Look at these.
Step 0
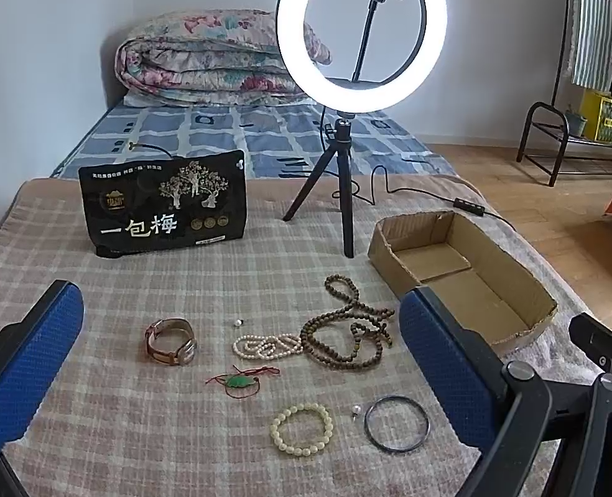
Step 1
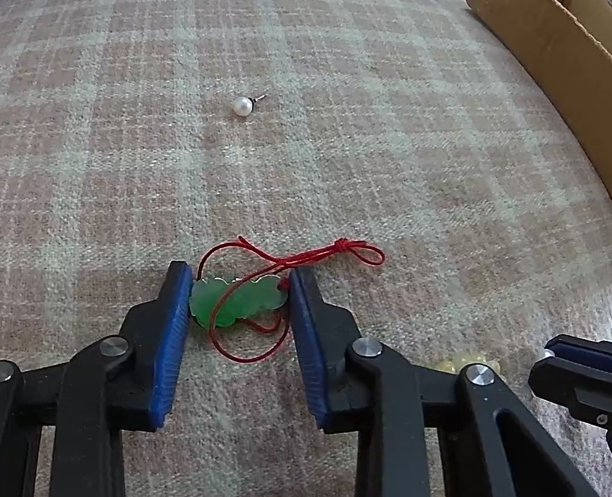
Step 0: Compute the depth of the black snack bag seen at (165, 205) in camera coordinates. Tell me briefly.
510 millimetres.
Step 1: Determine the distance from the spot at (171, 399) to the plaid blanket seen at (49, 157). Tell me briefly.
Approximately 109 millimetres.
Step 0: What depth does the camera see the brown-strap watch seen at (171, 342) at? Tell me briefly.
Estimated at 411 millimetres.
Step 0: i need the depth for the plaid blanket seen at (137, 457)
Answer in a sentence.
It's roughly 292 millimetres from the lens.
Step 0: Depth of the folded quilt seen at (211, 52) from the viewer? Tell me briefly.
Approximately 1116 millimetres.
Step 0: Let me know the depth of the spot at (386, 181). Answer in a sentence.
The camera is 814 millimetres from the spot at (386, 181).
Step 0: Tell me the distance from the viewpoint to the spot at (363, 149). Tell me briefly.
About 1011 millimetres.
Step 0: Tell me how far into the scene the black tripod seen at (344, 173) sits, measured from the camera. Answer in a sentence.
The depth is 568 millimetres.
